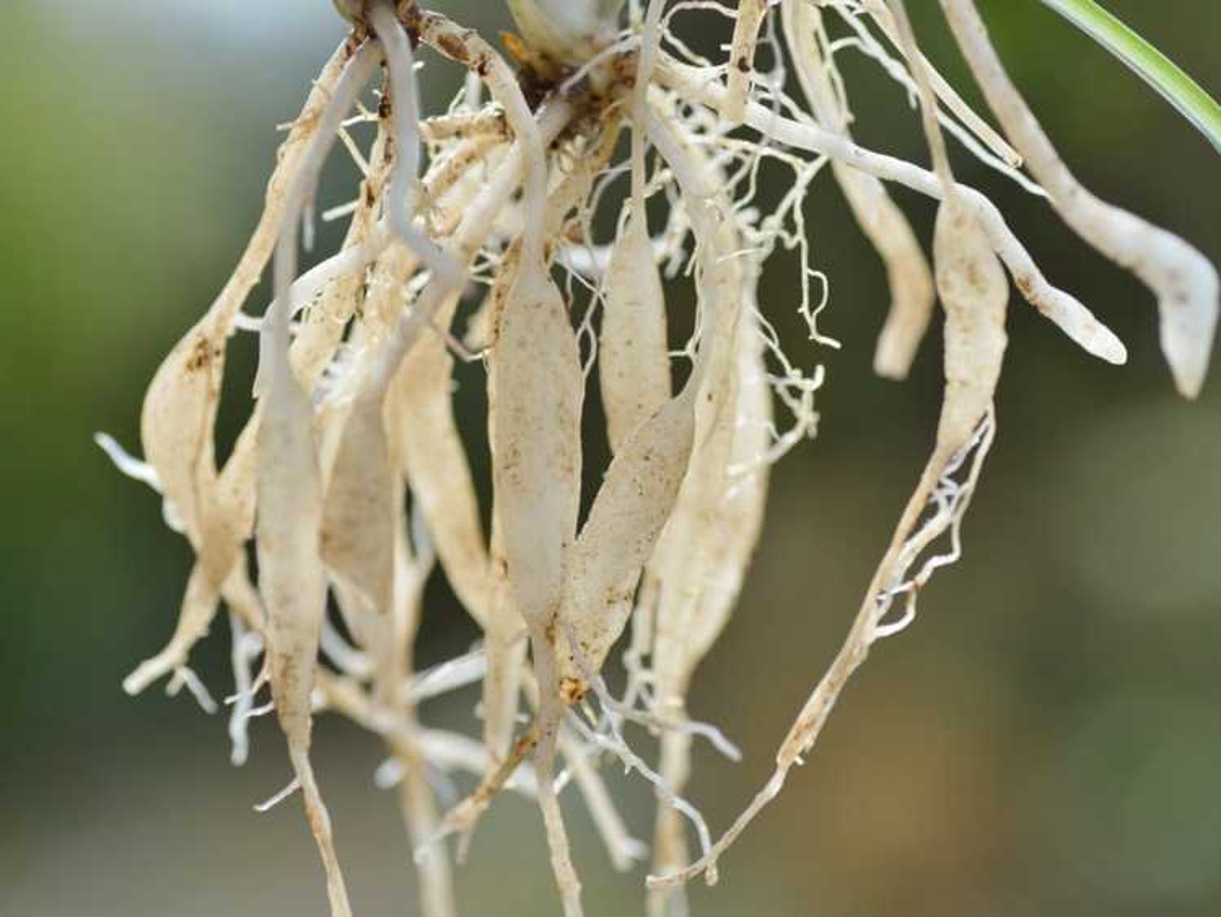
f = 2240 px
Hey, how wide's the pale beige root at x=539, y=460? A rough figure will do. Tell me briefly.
About 0.01 m.
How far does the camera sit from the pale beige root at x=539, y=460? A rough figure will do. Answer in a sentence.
Its depth is about 0.30 m.
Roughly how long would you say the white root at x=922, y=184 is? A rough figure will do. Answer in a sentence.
That's around 0.07 m.
